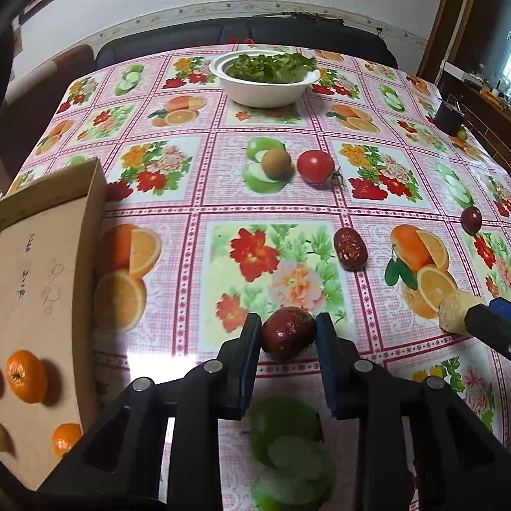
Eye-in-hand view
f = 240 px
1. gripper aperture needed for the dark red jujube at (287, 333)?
Roughly 2.8 cm.
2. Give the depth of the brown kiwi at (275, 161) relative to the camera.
Roughly 19.7 cm.
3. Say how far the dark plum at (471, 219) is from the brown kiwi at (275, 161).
Roughly 20.9 cm.
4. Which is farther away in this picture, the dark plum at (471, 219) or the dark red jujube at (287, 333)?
The dark plum.
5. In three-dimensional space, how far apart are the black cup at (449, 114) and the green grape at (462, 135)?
Roughly 5.2 cm.
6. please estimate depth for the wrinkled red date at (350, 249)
Roughly 16.1 cm.
